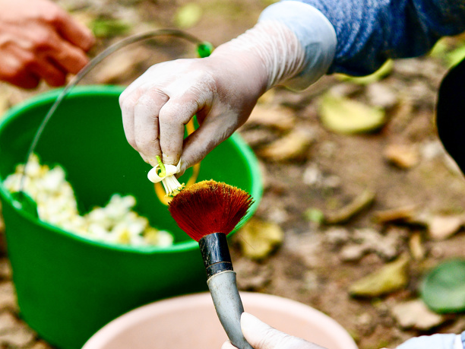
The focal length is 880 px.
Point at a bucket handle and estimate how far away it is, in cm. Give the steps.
Position in the image: (77, 77)
Endpoints: (14, 195), (187, 32)
Size in the image = sqrt((187 - 14)**2 + (195 - 32)**2) = 238 px
Physical size ~ 22.0 cm
Depth = focal length * physical size / size in the image = 880 * 22.0 / 238 = 81.3 cm
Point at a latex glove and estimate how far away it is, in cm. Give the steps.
Position in the image: (206, 93)
Endpoints: (128, 141), (295, 39)
Size in the image = sqrt((295 - 128)**2 + (141 - 39)**2) = 196 px
Physical size ~ 16.0 cm
Depth = focal length * physical size / size in the image = 880 * 16.0 / 196 = 71.8 cm
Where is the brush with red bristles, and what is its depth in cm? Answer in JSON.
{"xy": [210, 234], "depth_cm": 68.3}
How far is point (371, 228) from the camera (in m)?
1.041
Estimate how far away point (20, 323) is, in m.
0.925
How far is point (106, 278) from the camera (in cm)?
80.5
